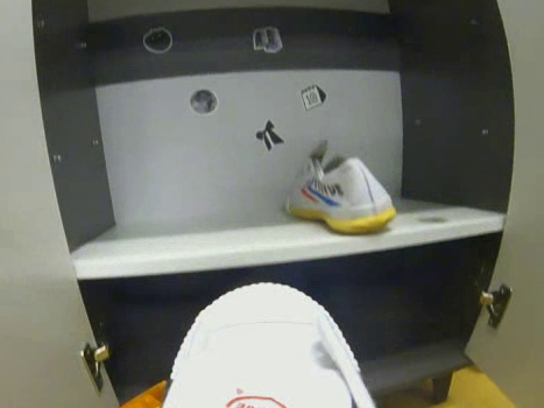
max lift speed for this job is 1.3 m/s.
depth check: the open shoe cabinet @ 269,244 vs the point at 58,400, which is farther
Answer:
the open shoe cabinet @ 269,244
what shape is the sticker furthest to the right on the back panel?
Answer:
roughly square, tilted, like a calendar page
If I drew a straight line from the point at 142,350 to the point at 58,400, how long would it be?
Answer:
about 227 millimeters
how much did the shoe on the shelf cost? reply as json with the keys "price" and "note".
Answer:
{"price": null, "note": "can't tell the price from a photo"}
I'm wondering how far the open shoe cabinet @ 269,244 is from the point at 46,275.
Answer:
about 191 millimeters
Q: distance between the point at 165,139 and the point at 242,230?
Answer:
about 178 millimeters
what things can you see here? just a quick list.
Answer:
a shoe, an open cabinet with a shelf, stickers, metal hinges, a white gripper
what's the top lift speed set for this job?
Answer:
1.3 m/s
